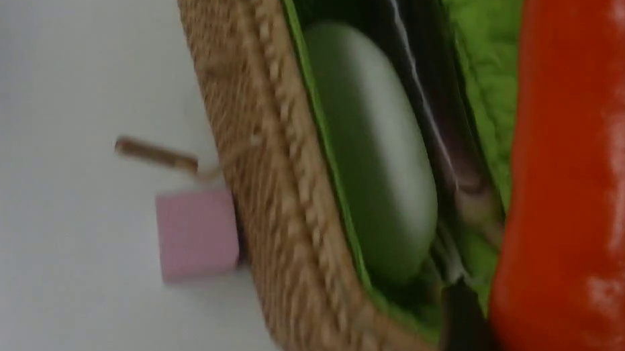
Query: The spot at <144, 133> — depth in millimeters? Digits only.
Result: 335
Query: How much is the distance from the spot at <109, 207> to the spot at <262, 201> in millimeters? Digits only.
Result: 110
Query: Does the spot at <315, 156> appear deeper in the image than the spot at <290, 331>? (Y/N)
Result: N
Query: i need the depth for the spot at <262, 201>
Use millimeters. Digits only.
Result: 247
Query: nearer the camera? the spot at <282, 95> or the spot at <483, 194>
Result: spot at <282, 95>
